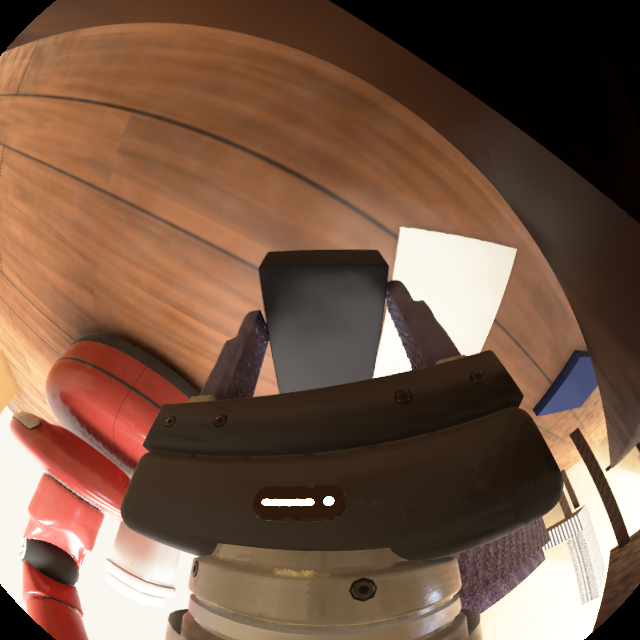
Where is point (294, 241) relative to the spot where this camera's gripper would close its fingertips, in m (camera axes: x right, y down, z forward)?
(-0.035, -0.092, 0.148)

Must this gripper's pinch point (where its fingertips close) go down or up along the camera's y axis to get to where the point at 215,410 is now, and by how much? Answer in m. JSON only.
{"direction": "down", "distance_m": 0.034}

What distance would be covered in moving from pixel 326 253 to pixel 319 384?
0.092 m

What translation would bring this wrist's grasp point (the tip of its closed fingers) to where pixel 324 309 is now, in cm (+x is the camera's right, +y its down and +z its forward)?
(0.0, 0.1, -1.2)

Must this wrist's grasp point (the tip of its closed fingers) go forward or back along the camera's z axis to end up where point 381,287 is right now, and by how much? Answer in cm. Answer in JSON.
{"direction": "back", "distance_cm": 1.9}

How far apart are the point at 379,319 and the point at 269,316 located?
0.212 ft

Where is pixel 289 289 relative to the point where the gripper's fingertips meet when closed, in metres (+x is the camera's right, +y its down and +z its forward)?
(-0.019, -0.010, -0.019)

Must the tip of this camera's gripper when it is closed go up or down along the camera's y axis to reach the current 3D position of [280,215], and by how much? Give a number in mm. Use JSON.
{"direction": "up", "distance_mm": 121}

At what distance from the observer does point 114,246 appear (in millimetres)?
294

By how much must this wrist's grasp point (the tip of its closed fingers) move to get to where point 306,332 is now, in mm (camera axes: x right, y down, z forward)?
(-11, 14, -3)

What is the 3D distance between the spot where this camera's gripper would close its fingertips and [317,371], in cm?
4.5

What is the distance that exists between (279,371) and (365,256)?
0.095m

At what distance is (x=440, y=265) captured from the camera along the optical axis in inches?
12.11

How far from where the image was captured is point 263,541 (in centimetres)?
3.3

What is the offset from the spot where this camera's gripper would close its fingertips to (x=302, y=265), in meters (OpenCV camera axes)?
(-0.012, -0.022, -0.026)

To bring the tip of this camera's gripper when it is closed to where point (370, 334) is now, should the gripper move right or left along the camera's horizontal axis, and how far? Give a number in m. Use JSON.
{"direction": "right", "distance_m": 0.028}

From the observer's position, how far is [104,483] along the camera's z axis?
229 mm

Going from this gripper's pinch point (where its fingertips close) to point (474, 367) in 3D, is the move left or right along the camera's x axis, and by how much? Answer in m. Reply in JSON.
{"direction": "right", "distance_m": 0.038}

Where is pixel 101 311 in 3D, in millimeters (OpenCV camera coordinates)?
(-428, -17, 358)

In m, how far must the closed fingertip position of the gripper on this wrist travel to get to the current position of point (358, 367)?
0.047
